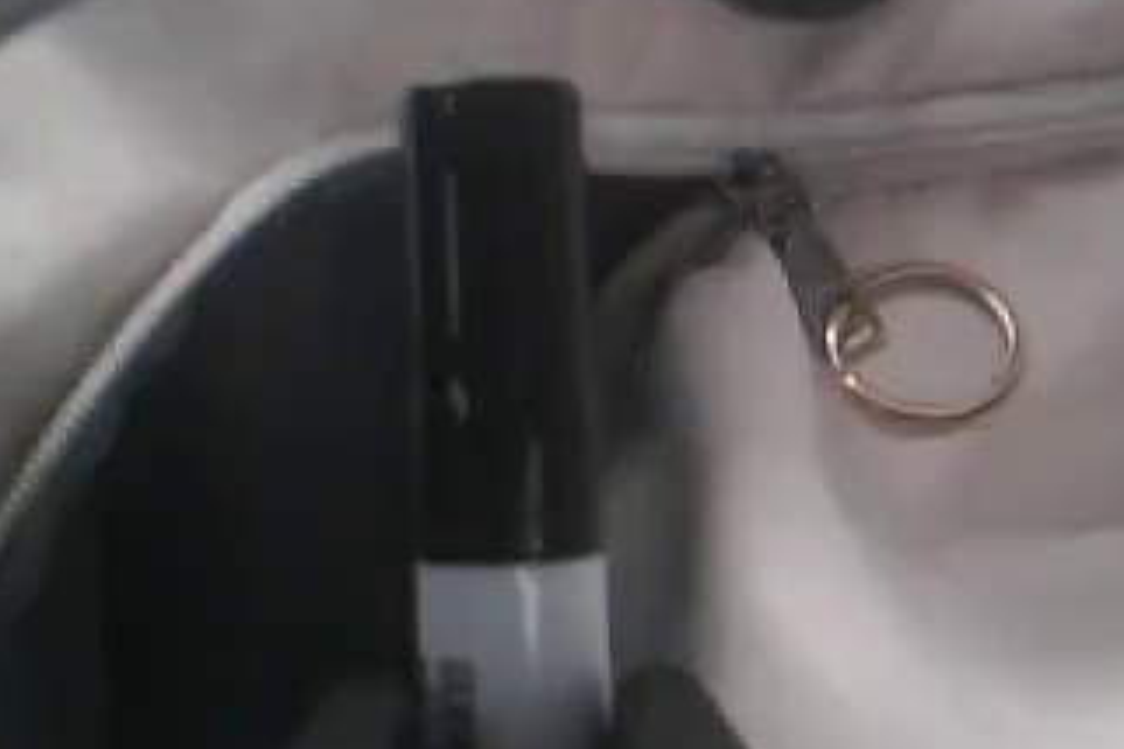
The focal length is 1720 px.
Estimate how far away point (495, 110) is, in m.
0.111
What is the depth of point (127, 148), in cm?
20.7
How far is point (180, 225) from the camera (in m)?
0.205
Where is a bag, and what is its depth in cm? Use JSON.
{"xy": [1027, 652], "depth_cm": 23.3}
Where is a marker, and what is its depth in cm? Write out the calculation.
Location: (512, 635)
Edges: (424, 678), (606, 671)
Size in pixels = √((606 − 424)² + (678 − 671)²) = 182 px
Actual size ≈ 1.2 cm
Distance = focal length × actual size ÷ size in pixels = 1720 × 1.2 ÷ 182 = 11.3 cm
